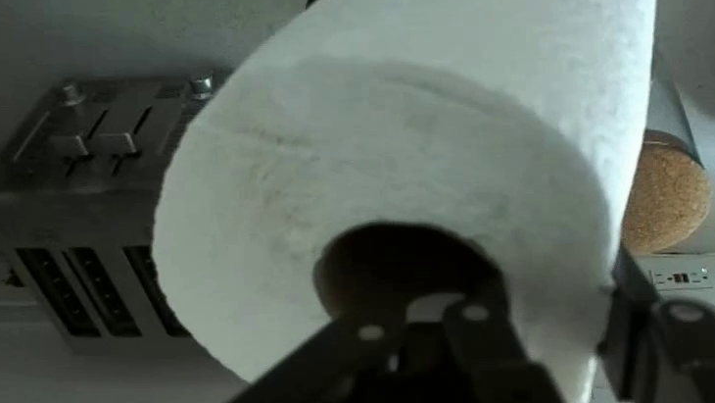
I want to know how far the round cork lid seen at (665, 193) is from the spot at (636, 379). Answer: 457 mm
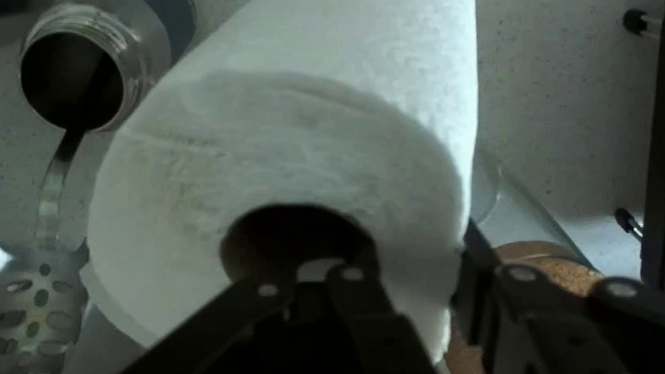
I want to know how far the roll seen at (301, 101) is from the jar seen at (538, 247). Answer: 275 mm
